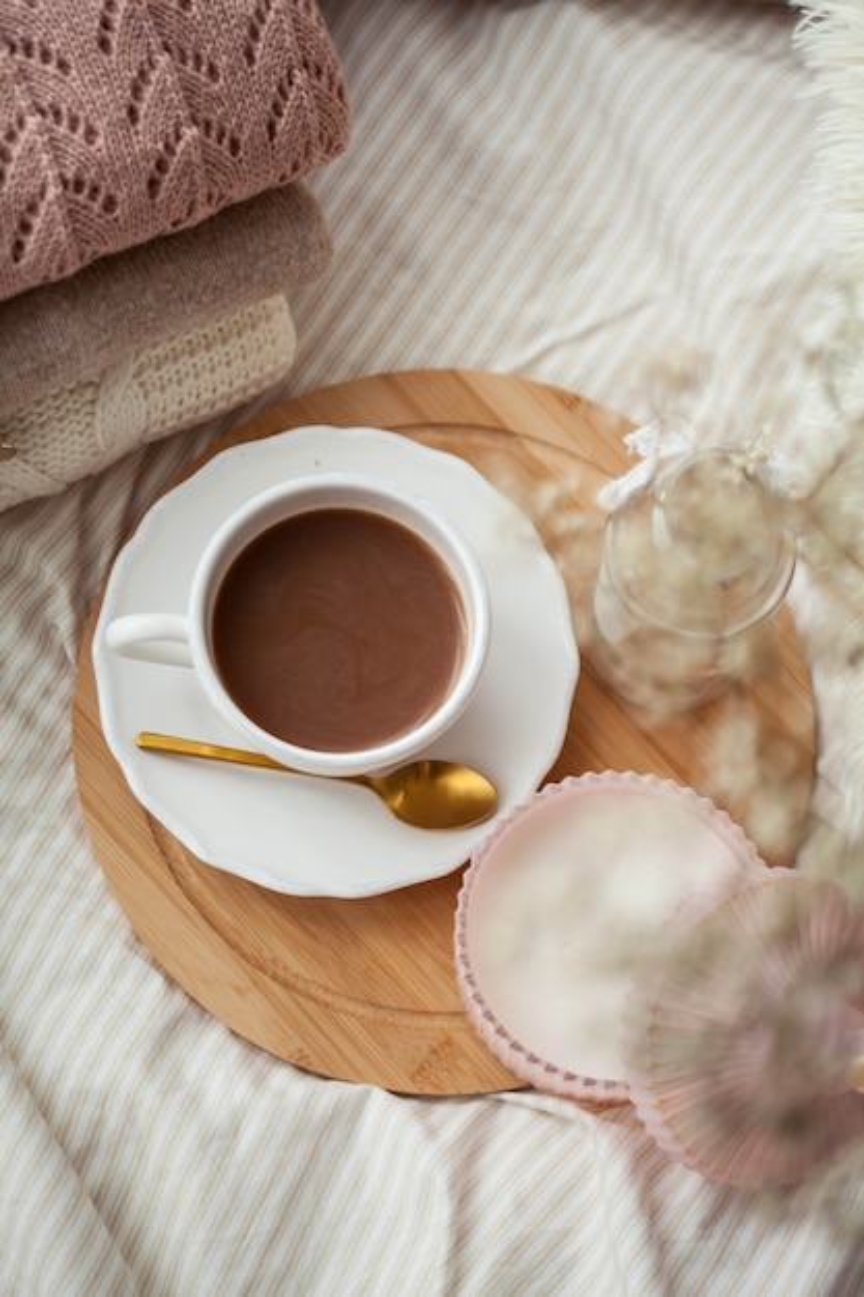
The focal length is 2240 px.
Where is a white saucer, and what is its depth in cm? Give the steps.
Location: (318, 809)
Edge pixels: (127, 775), (558, 572)
Apparent size = √((558 - 127)² + (775 - 572)²) = 476 px
Physical size ≈ 15.8 cm
Depth = focal length · physical size / apparent size = 2240 · 15.8 / 476 = 74.4 cm
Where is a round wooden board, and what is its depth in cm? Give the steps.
Location: (405, 937)
Edge pixels: (243, 1030), (628, 427)
Apparent size = √((628 - 243)² + (1030 - 427)²) = 715 px
Physical size ≈ 23.8 cm
Depth = focal length · physical size / apparent size = 2240 · 23.8 / 715 = 74.6 cm
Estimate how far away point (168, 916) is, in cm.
74.3
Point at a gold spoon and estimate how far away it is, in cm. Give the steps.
Location: (396, 790)
Edge pixels: (135, 740), (496, 806)
Apparent size = √((496 - 135)² + (806 - 740)²) = 367 px
Physical size ≈ 12.0 cm
Depth = focal length · physical size / apparent size = 2240 · 12.0 / 367 = 73.2 cm
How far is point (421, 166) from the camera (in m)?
0.846
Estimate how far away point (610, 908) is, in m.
0.732
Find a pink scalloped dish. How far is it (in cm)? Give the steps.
Location: (585, 916)
Edge pixels: (498, 1057), (668, 780)
Apparent size = √((668 - 498)² + (1057 - 780)²) = 325 px
Physical size ≈ 10.6 cm
Depth = focal length · physical size / apparent size = 2240 · 10.6 / 325 = 73.1 cm
